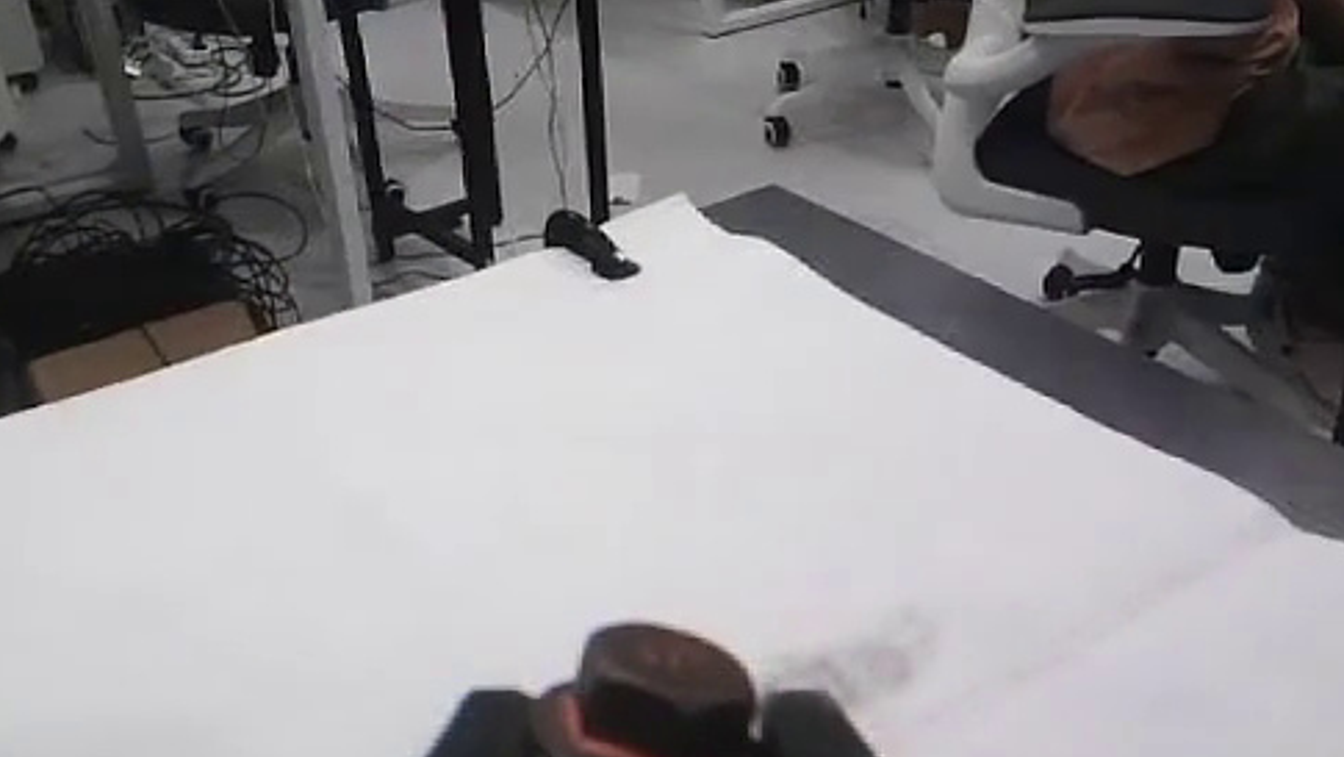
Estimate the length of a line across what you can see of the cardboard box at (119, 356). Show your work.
Actual span ~ 28.7 cm
Edges: (35, 383), (246, 317)
Apparent span = sqrt((246 - 35)**2 + (383 - 317)**2) = 221 px
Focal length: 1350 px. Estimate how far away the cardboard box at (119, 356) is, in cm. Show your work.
Distance = focal length * actual span / apparent span = 1350 * 28.7 / 221 = 175.3 cm
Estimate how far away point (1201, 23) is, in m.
1.397
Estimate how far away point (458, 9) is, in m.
2.061
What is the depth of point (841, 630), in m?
0.494
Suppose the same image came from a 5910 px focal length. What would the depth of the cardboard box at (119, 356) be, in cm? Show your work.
Distance = focal length * actual span / apparent span = 5910 * 28.7 / 221 = 767.5 cm
